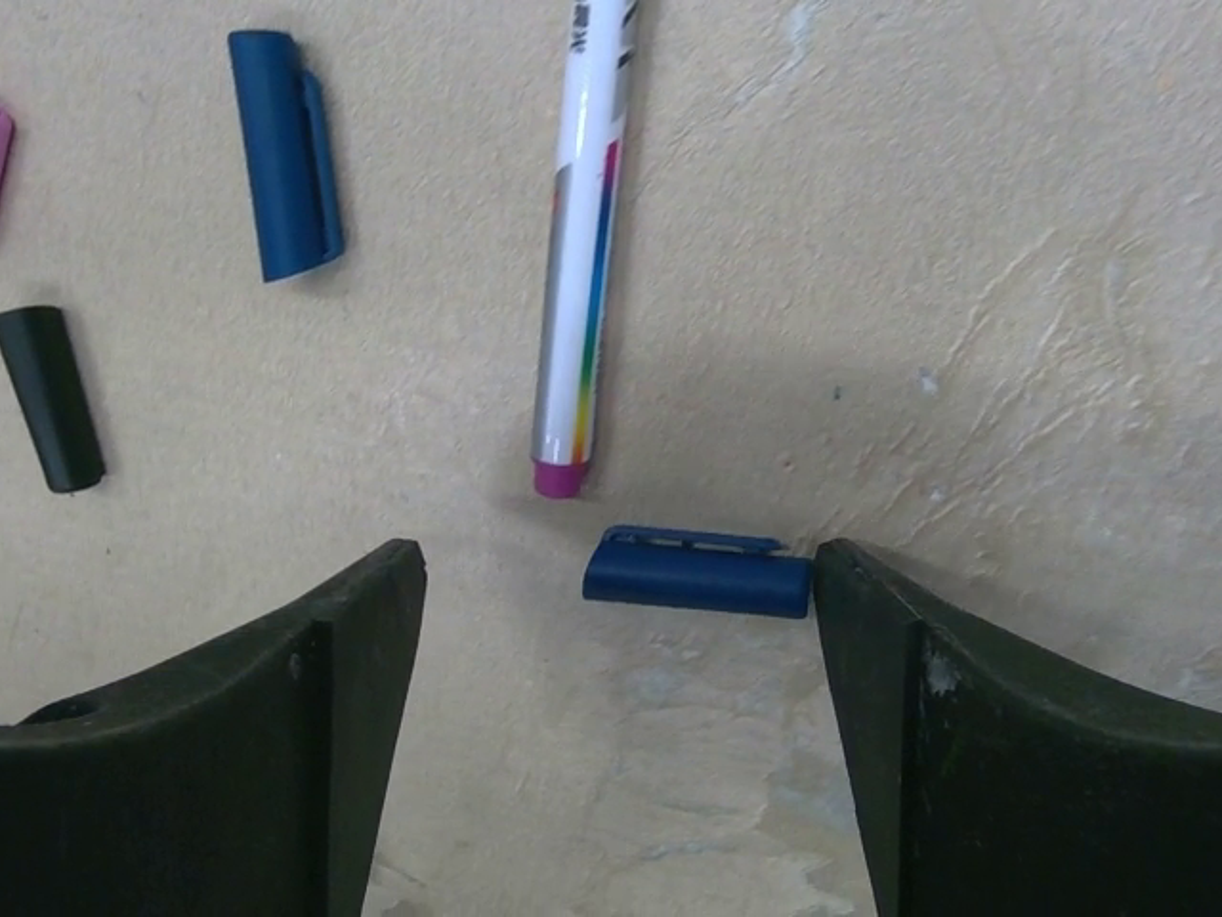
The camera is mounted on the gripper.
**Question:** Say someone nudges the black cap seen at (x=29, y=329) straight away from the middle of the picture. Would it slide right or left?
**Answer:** Left

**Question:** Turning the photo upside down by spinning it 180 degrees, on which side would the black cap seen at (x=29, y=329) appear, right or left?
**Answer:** Right

